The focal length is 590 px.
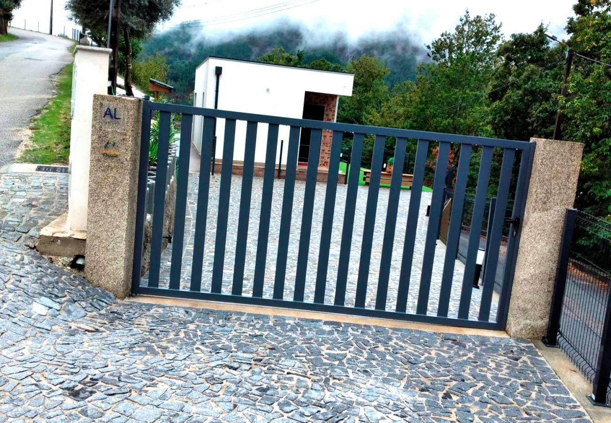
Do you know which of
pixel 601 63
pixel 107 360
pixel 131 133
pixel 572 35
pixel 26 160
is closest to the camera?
pixel 107 360

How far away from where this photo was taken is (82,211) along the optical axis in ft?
18.5

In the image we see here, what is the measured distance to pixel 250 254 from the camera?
335 inches

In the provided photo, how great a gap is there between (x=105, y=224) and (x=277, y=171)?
14.9 m

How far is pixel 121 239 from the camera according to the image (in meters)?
5.23

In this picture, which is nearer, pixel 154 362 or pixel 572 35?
pixel 154 362

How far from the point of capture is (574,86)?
62.5 feet

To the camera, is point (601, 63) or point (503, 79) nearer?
point (601, 63)

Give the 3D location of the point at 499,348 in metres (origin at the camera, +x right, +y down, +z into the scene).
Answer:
(1.69, 1.19, 5.15)

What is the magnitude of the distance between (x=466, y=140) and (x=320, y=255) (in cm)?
166

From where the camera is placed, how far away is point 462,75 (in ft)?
133

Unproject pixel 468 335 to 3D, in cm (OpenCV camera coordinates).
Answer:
(149, 113, 538)

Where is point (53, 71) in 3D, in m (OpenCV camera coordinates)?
(-11.02, -6.12, 25.80)

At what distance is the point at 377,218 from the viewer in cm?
1291

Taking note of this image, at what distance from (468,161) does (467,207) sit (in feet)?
18.2

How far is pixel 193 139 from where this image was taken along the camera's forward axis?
86.6 ft

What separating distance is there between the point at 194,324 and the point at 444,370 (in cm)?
206

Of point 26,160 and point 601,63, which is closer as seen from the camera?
point 26,160

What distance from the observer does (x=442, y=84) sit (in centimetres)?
4016

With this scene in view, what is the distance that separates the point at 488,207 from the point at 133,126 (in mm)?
6150

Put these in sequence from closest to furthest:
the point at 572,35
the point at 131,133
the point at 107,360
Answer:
1. the point at 107,360
2. the point at 131,133
3. the point at 572,35

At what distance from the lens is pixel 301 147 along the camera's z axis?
76.8 ft

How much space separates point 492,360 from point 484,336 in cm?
55
